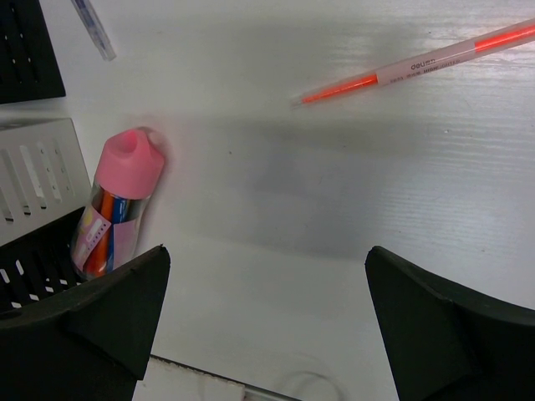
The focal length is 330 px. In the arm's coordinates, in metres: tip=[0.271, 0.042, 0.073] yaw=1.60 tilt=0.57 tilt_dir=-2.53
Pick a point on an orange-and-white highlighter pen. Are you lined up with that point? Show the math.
Orange-and-white highlighter pen: at (515, 35)
Where the gripper would land: (311, 189)
Error right in the image ≈ 0.098 m
Error up in the image ≈ 0.093 m
Image right, in the arm's axes = (cos(yaw), sin(yaw)) = (cos(1.60), sin(1.60)) = (-0.029, 1.000)
Image up, in the arm's axes = (-sin(yaw), cos(yaw)) = (-1.000, -0.029)
Move = error right * image right + error up * image up = 0.098 * (-0.029, 1.000) + 0.093 * (-1.000, -0.029) = (-0.096, 0.095) m
New position = tip + move = (0.271, 0.042) + (-0.096, 0.095) = (0.175, 0.137) m
Length of the move = sqrt((-0.096)^2 + 0.095^2) = 0.135 m
Lined up (within 0.02 m)? 0.135 >= 0.02, so no
